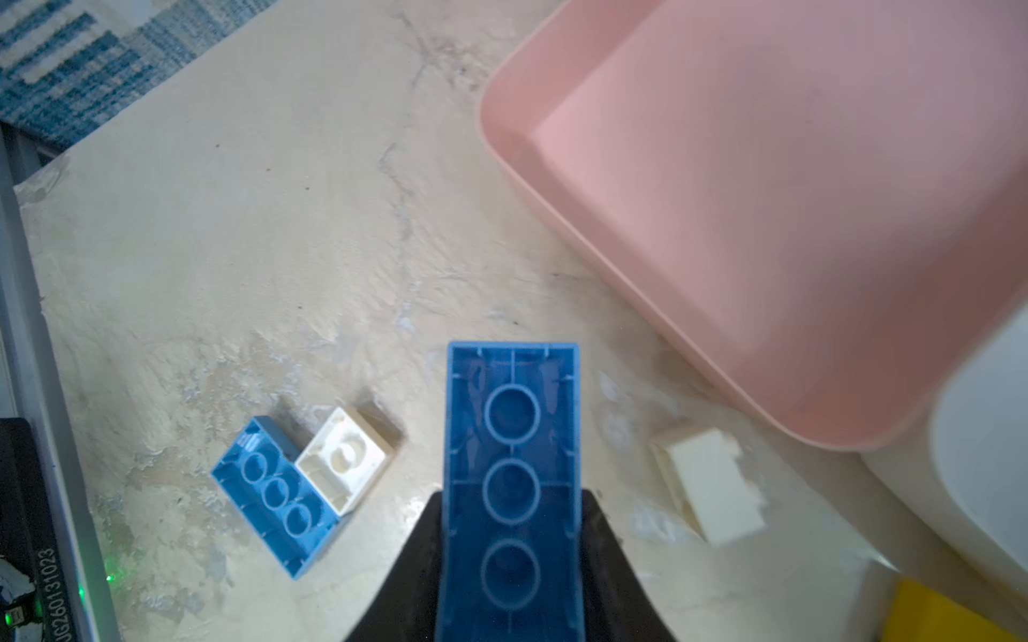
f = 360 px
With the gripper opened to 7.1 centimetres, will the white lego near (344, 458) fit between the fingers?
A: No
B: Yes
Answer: B
